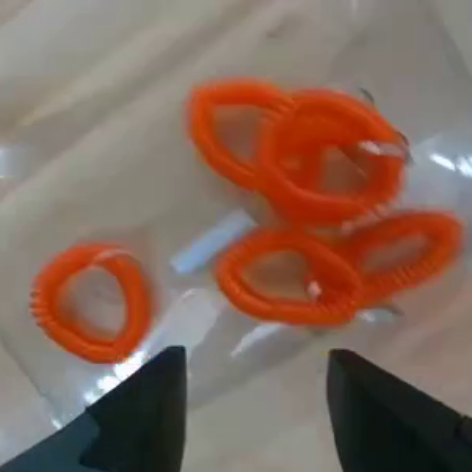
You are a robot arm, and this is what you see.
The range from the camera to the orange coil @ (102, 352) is 219mm.
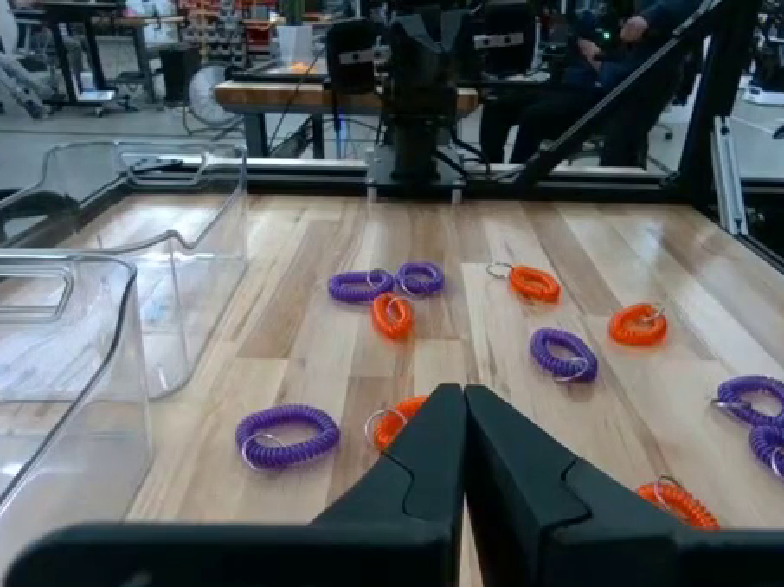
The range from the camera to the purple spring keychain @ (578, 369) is 374mm.
